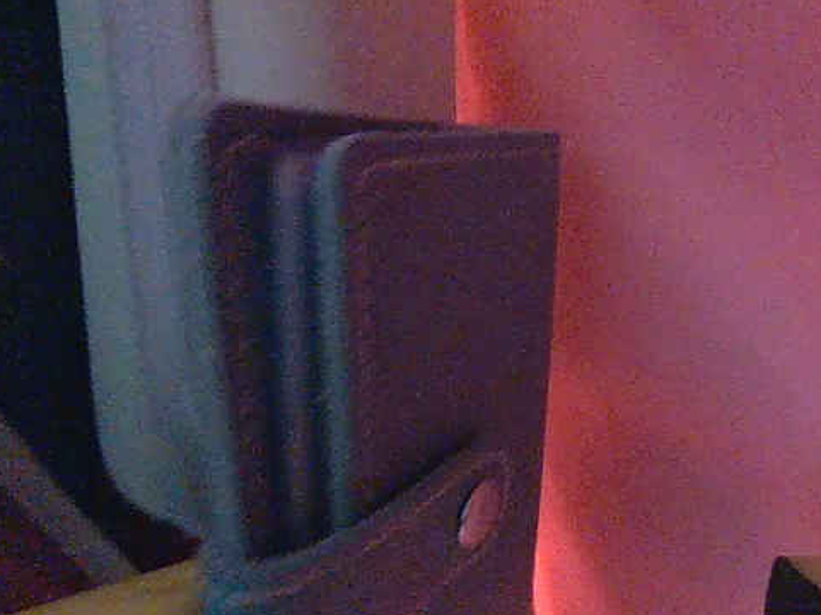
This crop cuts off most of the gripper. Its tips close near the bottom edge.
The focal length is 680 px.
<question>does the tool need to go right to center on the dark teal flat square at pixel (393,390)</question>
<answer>No</answer>
